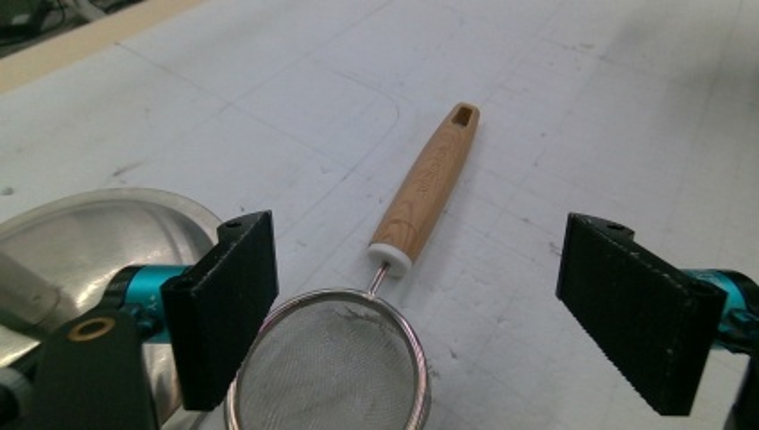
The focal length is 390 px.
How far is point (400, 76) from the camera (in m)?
0.272
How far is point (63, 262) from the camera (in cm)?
17.5
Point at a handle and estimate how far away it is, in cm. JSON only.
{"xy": [401, 235], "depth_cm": 16.5}
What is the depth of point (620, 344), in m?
0.080
